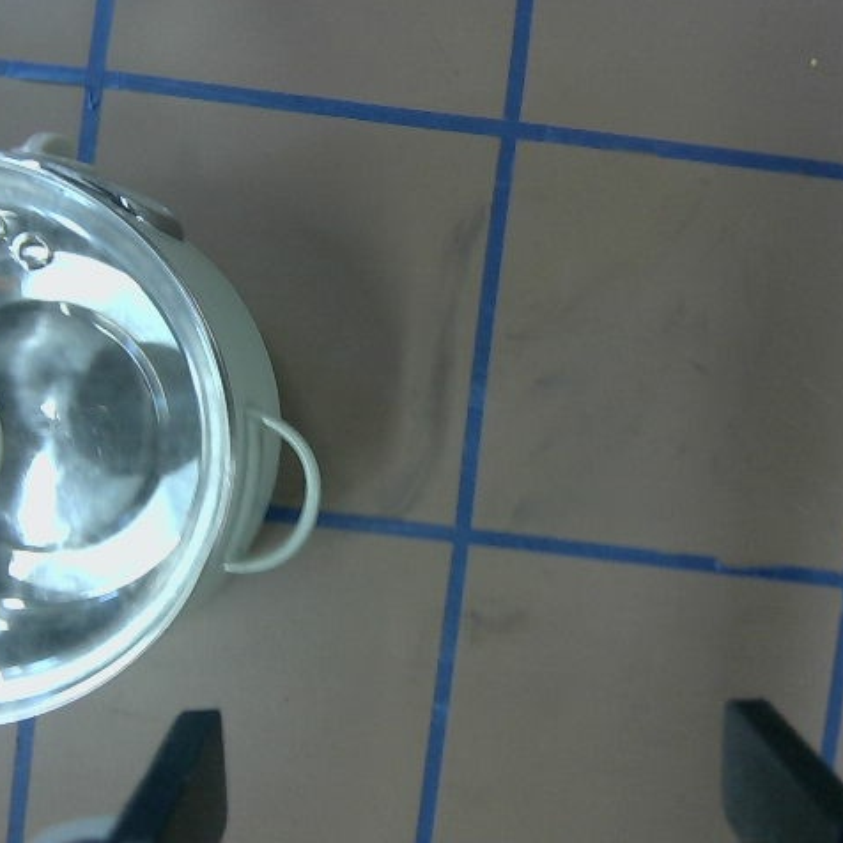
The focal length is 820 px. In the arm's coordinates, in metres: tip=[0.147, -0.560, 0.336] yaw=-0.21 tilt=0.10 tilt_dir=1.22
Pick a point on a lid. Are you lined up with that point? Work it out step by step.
Lid: at (34, 471)
Going straight down, the gripper lands at: (421, 516)
Offset right in the picture ≈ -0.180 m
Offset up in the picture ≈ 0.038 m
Picture right, in the arm's axes = (cos(yaw), sin(yaw)) = (cos(-0.21), sin(-0.21)) = (0.978, -0.208)
Picture up, in the arm's axes = (-sin(yaw), cos(yaw)) = (0.208, 0.978)
Move = offset right · picture right + offset up · picture up = -0.180 · (0.978, -0.208) + 0.038 · (0.208, 0.978) = (-0.168, 0.075) m
Target = tip + move = (0.147, -0.560) + (-0.168, 0.075) = (-0.021, -0.485) m
Length of the move = √((-0.168)² + 0.075²) = 0.184 m
Lined up (within 0.02 m)? 0.184 ≥ 0.02, so no
